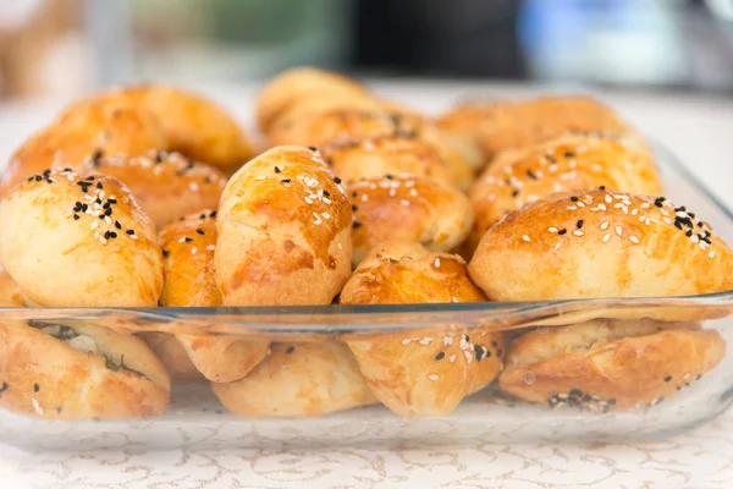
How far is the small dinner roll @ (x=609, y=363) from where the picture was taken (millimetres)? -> Somewhere near 445 mm.
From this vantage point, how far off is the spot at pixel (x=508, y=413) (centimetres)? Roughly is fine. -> Maybe 45 cm.
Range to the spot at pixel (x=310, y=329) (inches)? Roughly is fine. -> I'd estimate 16 in.
